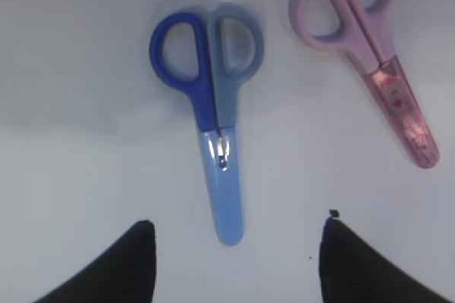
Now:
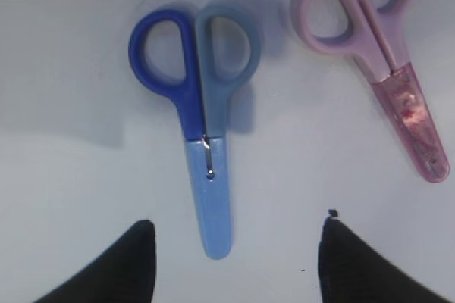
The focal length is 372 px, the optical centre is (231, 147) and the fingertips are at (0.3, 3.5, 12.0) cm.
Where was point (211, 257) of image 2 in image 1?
[224, 243]
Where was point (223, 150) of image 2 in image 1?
[233, 140]
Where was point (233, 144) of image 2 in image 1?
[241, 136]
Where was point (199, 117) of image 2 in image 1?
[212, 109]
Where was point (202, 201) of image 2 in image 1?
[215, 189]
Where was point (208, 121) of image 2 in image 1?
[220, 113]
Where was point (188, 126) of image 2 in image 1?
[201, 118]
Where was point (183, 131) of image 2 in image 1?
[197, 122]
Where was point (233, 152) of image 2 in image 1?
[242, 144]
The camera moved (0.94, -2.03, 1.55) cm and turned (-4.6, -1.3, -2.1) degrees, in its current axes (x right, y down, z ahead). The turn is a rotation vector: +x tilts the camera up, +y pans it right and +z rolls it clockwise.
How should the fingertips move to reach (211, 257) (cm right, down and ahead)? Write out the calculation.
Same point in image 1: (224, 243)
Lens distortion: small
Corrected for the turn = (224, 243) rotated by (4.6, 1.3, 2.1) degrees = (230, 212)
Parallax in y = 212 − 257 = -45 px
Pixels from centre = 212 − 147 = 65 px
Depth = (focal length × move down − pixels from centre × move ahead) ÷ parallax = (372 × (-2.03) − 65 × 1.55) ÷ (-45) = (-755.16 − 100.75) ÷ (-45) = -855.91 ÷ (-45) = 19.0 cm
Right of the camera = (x − centre x) × depth ÷ focal length = (211 − 231) × 19.0 ÷ 372 = -1.0 cm
Down from the camera = (y − centre y) × depth ÷ focal length = (257 − 147) × 19.0 ÷ 372 = 5.6 cm
Offset = (right, down, depth) − fingertips = (-1.0, 5.6, 19.0) − (0.3, 3.5, 12.0) = (-1.3, 2.1, 7.0) cm
Between the fingers? no
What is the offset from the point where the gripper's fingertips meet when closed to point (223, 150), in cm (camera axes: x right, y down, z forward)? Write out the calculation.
Same point in image 1: (233, 140)
Lens distortion: small
Corrected for the turn = (233, 140) rotated by (4.6, 1.3, 2.1) degrees = (242, 110)
Parallax in y = 110 − 150 = -40 px
Pixels from centre = 110 − 147 = -37 px
Depth = (focal length × move down − pixels from centre × move ahead) ÷ parallax = (372 × (-2.03) − (-37) × 1.55) ÷ (-40) = (-755.16 − (-57.35)) ÷ (-40) = -697.81 ÷ (-40) = 17.4 cm
Right of the camera = (x − centre x) × depth ÷ focal length = (223 − 231) × 17.4 ÷ 372 = -0.4 cm
Down from the camera = (y − centre y) × depth ÷ focal length = (150 − 147) × 17.4 ÷ 372 = 0.1 cm
Offset = (right, down, depth) − fingertips = (-0.4, 0.1, 17.4) − (0.3, 3.5, 12.0) = (-0.7, -3.4, 5.4) cm
Between the fingers? no
